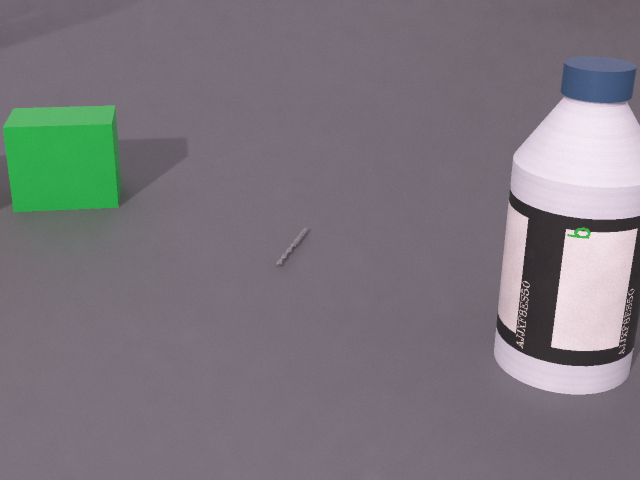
How broad is the block?

Something like 2.8 inches.

Which lies at a shorter distance from the camera: the bottle or the drill bit?

That's the bottle.

I'm wondering how far the block at 63,158 is from the drill bit at 292,246.

They're about 6.7 inches apart.

